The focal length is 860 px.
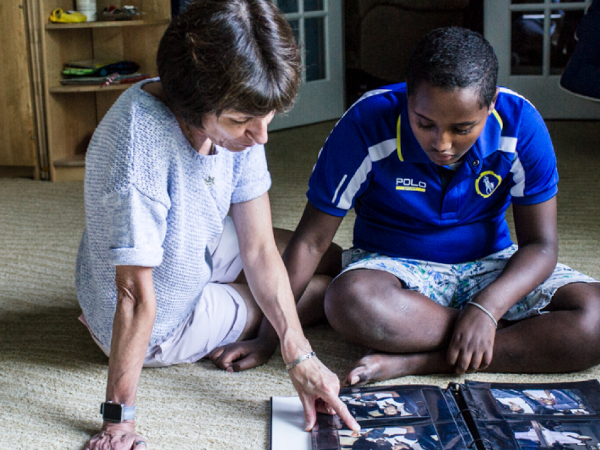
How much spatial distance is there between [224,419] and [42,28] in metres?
2.19

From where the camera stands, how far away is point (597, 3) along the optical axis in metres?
3.15

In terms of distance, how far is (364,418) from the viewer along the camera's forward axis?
3.74ft

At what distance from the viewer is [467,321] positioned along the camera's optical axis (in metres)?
1.29

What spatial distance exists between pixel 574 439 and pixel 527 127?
0.47 metres

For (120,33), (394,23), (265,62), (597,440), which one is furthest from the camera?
(394,23)

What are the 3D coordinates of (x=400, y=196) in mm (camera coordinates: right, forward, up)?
(156, 1364, 45)

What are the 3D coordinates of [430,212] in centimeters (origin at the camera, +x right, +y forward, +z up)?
(21, 138, 2)

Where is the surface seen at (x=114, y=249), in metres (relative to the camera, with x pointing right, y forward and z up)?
(-0.22, 0.99, -0.03)

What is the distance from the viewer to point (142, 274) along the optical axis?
1.02 metres

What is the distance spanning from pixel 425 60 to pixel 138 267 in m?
0.49

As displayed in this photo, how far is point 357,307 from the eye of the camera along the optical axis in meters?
1.31

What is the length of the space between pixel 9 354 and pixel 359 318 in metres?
0.62

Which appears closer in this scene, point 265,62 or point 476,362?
point 265,62

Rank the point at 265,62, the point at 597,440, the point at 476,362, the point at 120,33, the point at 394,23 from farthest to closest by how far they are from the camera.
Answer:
the point at 394,23 → the point at 120,33 → the point at 476,362 → the point at 597,440 → the point at 265,62

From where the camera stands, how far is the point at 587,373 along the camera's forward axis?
136 centimetres

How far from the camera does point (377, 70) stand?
5015 millimetres

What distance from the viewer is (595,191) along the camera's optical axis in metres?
2.69

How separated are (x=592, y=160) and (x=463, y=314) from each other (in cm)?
205

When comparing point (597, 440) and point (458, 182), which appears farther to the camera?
point (458, 182)

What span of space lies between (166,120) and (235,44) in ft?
0.64

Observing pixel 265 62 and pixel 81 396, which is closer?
pixel 265 62

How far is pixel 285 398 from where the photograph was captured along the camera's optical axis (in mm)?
1231
